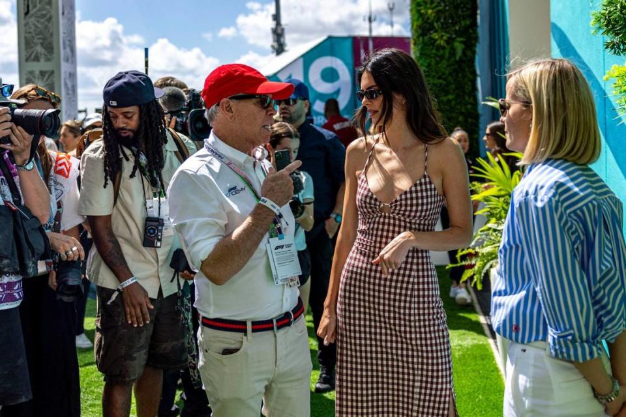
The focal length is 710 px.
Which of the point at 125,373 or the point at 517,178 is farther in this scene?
the point at 517,178

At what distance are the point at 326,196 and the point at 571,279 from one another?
143 inches

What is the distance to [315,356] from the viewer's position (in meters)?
6.23

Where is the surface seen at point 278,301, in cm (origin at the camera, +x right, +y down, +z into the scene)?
(-14, 37, 284)

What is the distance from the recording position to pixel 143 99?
12.0ft

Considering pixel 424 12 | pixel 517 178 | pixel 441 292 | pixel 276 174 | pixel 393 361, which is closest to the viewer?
pixel 276 174

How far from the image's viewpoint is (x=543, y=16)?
27.3ft

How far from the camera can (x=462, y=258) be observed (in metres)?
8.48

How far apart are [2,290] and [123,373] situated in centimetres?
88

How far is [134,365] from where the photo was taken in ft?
11.9

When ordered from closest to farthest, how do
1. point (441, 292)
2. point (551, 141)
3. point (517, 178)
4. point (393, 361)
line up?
point (551, 141) < point (393, 361) < point (517, 178) < point (441, 292)

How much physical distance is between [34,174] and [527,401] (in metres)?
2.31

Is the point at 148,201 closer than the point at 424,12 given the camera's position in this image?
Yes

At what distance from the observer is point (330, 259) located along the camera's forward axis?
561 centimetres

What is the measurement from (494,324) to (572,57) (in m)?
3.20

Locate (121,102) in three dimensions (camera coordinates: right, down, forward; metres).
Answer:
(-0.97, -0.54, 3.61)

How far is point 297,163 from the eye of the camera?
274 cm

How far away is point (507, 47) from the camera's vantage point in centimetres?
918

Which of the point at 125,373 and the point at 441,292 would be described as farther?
the point at 441,292

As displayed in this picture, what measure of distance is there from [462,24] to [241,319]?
925 centimetres

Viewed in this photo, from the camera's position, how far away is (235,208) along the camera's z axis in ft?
8.96

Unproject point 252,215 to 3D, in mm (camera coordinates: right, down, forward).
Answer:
(-225, 28, 2619)

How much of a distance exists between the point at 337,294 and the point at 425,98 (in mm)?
982
